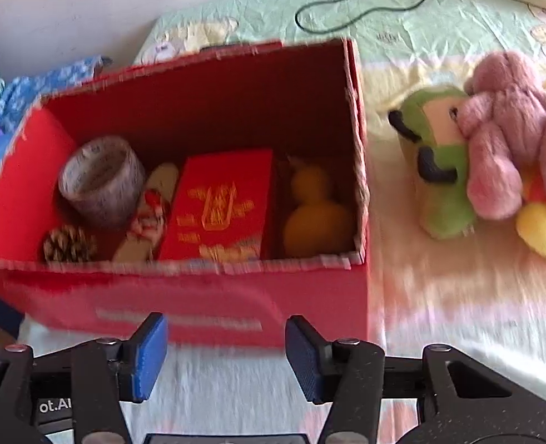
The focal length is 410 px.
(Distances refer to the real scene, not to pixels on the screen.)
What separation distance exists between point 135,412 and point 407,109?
1.063 ft

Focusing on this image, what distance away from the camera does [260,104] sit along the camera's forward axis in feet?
1.114

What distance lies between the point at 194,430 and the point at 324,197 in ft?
0.656

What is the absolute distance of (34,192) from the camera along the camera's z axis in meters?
0.330

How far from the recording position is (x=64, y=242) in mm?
333

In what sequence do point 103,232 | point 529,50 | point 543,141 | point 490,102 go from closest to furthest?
point 543,141
point 490,102
point 103,232
point 529,50

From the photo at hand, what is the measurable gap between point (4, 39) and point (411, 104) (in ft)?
2.698

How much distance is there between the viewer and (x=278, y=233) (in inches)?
13.11

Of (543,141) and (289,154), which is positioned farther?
(289,154)

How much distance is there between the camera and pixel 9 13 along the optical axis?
63.1 cm

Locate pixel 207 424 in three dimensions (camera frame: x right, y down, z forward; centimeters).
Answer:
(-4.4, 14.5, 27.0)

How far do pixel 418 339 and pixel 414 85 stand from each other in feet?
0.877

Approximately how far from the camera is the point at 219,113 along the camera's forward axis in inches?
13.78

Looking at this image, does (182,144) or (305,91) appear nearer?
(305,91)

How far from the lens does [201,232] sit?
0.311 meters

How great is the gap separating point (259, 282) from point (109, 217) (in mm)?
220

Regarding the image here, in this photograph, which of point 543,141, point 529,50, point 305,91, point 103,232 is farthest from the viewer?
point 529,50

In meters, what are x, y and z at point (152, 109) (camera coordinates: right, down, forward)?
(-0.106, -0.101, 0.349)

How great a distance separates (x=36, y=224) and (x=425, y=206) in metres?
0.330

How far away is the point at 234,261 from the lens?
0.956ft

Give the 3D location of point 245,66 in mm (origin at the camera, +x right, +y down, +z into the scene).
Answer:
(-20, -121, 307)

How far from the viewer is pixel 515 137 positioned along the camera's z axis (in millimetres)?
253

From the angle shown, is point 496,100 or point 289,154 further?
point 289,154
